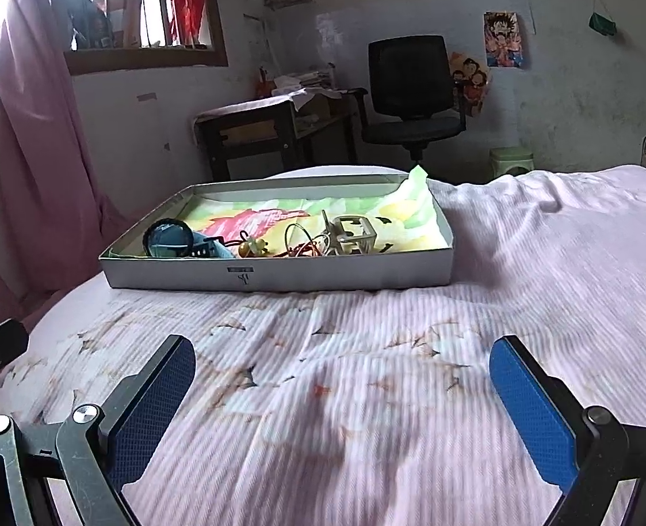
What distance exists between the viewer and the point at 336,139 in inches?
84.60

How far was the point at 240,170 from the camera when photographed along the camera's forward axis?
1.424 m

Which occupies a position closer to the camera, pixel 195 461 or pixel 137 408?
pixel 137 408

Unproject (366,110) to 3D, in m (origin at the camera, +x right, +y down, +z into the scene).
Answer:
(0.252, -0.890, 1.925)

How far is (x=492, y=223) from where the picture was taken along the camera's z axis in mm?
421

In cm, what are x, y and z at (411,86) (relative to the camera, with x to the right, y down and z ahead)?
(48.0, -96.7, 172.9)

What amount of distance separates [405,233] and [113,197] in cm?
83.9

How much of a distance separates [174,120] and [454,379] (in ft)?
4.020

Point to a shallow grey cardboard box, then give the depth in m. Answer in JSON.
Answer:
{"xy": [279, 276], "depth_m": 0.299}

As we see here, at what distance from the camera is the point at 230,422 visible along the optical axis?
6.53 inches

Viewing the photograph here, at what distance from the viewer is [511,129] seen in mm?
1897

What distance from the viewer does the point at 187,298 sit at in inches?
11.66

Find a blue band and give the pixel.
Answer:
(169, 239)

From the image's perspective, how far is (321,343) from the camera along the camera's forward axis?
253 mm

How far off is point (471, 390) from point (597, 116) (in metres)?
2.479

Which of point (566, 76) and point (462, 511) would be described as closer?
point (462, 511)

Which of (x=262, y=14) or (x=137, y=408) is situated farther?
(x=262, y=14)

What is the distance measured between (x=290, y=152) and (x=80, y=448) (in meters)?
1.189

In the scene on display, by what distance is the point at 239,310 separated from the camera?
0.916 ft
